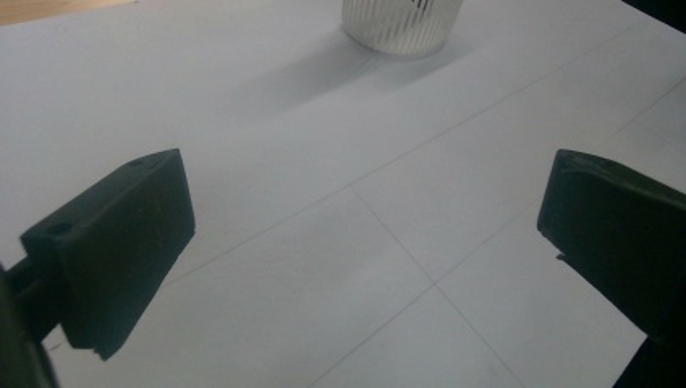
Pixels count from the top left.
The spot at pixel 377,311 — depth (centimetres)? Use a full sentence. Along the camera's viewing axis, the spot at pixel 377,311 is 21.5 centimetres out.
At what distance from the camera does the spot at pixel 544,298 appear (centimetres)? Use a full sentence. In camera coordinates, the spot at pixel 544,298 has a depth of 23.5 centimetres.
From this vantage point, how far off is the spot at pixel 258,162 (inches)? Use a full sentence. The spot at pixel 258,162 lies at roughly 10.4 inches from the camera.
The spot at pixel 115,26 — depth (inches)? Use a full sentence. The camera is separated from the spot at pixel 115,26 by 13.0 inches.
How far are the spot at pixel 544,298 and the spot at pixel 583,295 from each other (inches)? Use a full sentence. As the crow flies, the spot at pixel 544,298 to the spot at pixel 583,295 is 1.2 inches.
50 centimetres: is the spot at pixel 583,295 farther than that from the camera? no
